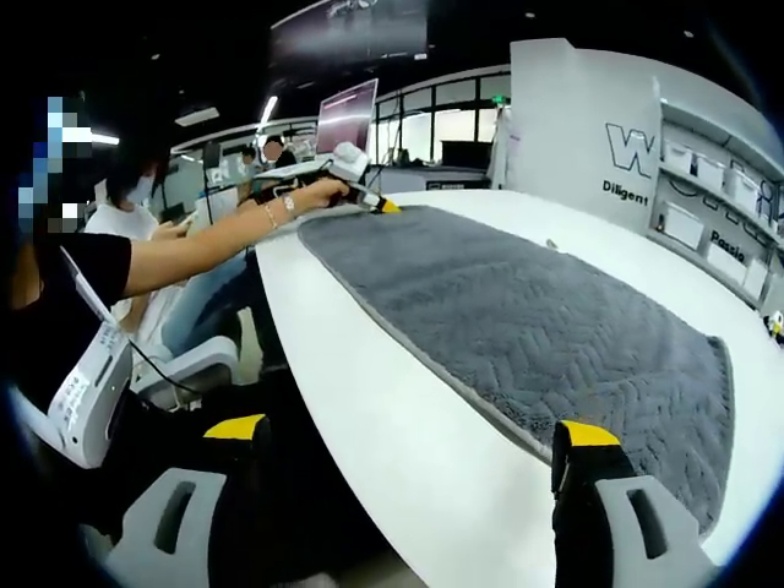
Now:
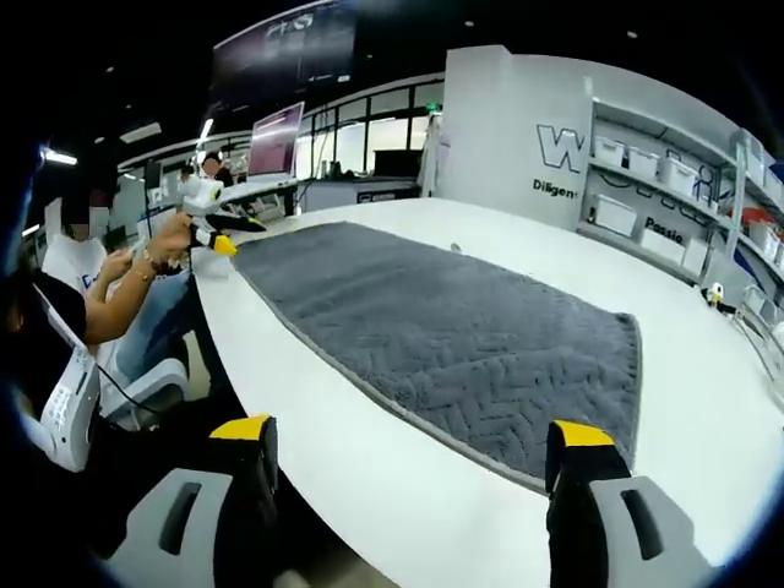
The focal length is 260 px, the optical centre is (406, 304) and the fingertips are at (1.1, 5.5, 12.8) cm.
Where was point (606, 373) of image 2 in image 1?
[711, 403]
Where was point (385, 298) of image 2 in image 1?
[491, 294]
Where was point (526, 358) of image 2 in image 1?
[648, 381]
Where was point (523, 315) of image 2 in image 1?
[631, 329]
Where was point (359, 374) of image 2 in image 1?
[473, 383]
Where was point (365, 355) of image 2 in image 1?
[485, 364]
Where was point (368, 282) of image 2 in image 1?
[464, 274]
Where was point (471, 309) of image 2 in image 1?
[585, 317]
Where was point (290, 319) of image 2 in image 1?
[377, 308]
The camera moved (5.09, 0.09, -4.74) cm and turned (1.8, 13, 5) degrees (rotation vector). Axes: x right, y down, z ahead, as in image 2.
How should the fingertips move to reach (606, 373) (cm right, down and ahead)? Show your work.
Match in image 1: (711, 403)
Lens distortion: too large to triangulate
Depth by eye ≈ 18.9 cm
Right of the camera ≈ 19.3 cm
Down from the camera ≈ 6.6 cm
Offset = (right, down, depth) − fingertips = (19.3, 6.6, 18.9) − (1.1, 5.5, 12.8) = (18.2, 1.1, 6.1) cm
Is that point where the fingertips would close? no
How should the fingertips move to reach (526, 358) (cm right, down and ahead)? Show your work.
Match in image 1: (648, 381)
Lens distortion: too large to triangulate
Depth by eye ≈ 21.3 cm
Right of the camera ≈ 10.8 cm
Down from the camera ≈ 4.8 cm
Offset = (right, down, depth) − fingertips = (10.8, 4.8, 21.3) − (1.1, 5.5, 12.8) = (9.7, -0.7, 8.5) cm
Is that point where the fingertips would close? no
